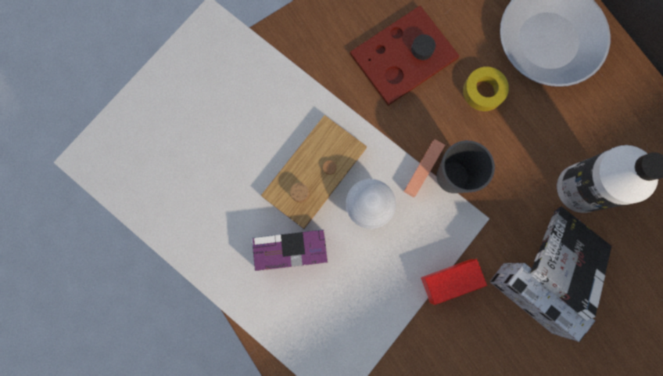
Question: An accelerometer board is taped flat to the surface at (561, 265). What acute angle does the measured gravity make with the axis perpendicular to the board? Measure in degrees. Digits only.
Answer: 35

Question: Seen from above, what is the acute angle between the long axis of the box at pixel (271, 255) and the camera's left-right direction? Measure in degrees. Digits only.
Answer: 7

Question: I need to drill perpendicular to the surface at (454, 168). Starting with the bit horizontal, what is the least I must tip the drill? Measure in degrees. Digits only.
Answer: 90

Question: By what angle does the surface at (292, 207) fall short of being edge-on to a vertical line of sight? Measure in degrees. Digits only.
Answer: 90

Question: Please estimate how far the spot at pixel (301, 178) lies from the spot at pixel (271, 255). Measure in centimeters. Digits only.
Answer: 11.4

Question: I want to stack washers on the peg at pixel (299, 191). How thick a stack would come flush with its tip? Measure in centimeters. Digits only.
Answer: 1.7

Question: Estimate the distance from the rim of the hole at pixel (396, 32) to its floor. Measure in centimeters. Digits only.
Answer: 0.6

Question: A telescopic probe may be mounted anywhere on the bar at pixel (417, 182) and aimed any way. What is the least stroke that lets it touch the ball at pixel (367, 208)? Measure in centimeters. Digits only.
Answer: 2.3

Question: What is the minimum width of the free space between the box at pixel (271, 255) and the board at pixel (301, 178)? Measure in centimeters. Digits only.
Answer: 0.6

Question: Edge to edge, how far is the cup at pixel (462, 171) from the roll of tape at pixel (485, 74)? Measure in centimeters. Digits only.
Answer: 8.1

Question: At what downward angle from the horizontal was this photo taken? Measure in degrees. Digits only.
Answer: 81

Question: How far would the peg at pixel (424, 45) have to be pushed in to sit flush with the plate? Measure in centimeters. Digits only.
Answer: 1.5

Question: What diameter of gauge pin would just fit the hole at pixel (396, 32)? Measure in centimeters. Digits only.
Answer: 1.9

